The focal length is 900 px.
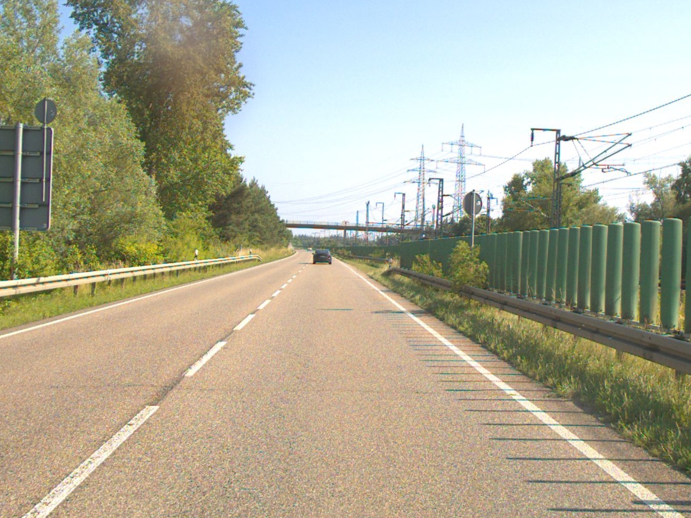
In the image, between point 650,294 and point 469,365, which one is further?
point 469,365

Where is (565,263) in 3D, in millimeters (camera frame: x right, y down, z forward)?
(3622, 70, 14771)

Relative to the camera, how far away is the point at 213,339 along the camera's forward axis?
1504 centimetres

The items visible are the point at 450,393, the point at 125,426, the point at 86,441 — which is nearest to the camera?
the point at 86,441

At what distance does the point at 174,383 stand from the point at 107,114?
40.7 metres

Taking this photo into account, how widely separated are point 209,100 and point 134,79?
248 inches

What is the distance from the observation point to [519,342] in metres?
13.7

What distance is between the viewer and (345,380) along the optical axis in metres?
10.6

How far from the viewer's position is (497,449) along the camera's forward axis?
7016 millimetres

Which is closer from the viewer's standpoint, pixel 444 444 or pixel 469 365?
pixel 444 444

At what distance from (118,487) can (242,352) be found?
733 cm

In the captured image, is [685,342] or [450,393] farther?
[450,393]

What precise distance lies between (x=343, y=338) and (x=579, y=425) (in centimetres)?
773

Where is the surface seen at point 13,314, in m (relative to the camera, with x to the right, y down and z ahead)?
(-7.21, 1.15, 19.51)

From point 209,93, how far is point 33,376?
185 ft

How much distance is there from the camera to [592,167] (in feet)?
163

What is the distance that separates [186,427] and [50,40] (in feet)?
118

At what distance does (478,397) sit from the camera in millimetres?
9483

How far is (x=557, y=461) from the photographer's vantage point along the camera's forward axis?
21.8 feet

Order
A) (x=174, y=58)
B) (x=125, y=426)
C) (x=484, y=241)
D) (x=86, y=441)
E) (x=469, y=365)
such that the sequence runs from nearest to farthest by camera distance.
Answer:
(x=86, y=441), (x=125, y=426), (x=469, y=365), (x=484, y=241), (x=174, y=58)

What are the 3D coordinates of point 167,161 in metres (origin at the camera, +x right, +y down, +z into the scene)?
(-12.55, -6.55, 63.21)

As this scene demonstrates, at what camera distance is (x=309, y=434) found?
24.5 feet

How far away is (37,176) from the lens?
74.3 ft
